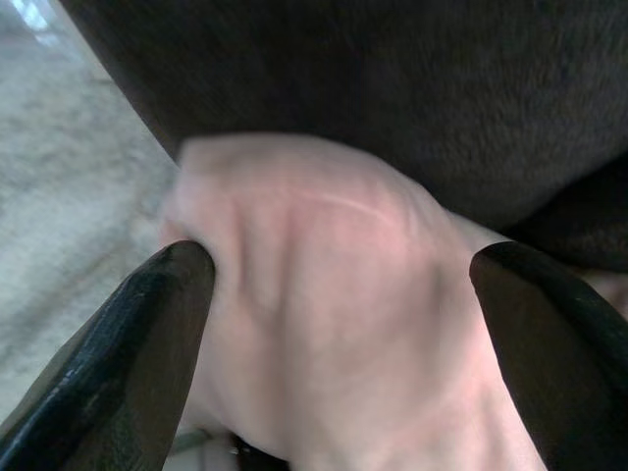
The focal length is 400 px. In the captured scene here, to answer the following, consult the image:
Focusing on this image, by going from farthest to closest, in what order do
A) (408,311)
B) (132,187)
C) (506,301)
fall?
(132,187) > (408,311) > (506,301)

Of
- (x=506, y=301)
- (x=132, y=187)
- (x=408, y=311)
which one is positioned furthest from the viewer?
(x=132, y=187)

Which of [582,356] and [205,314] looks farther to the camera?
[205,314]

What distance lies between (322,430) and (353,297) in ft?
0.143

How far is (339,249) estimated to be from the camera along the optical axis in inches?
3.74

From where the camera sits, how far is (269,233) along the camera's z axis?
0.094 meters

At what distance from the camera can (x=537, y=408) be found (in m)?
0.072

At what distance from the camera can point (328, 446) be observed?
112 millimetres

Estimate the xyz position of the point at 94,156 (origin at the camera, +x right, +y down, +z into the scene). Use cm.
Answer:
(-26.5, -9.1, 46.8)

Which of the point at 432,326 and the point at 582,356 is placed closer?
the point at 582,356

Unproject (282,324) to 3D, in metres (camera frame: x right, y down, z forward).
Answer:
(-0.009, 0.023, 0.099)

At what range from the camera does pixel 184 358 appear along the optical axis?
3.01 inches

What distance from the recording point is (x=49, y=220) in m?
0.439

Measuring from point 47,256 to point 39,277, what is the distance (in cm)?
2.3

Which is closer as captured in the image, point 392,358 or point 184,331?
point 184,331

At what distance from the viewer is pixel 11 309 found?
1.338ft

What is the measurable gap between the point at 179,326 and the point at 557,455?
0.069 metres

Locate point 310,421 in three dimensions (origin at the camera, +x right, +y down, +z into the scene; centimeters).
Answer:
(-0.2, 5.4, 11.3)

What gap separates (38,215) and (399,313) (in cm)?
47.4

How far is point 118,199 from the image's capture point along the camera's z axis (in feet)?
1.493

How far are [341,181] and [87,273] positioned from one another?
16.49 inches

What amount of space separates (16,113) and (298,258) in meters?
0.543

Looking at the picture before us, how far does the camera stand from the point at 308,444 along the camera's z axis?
11.4cm
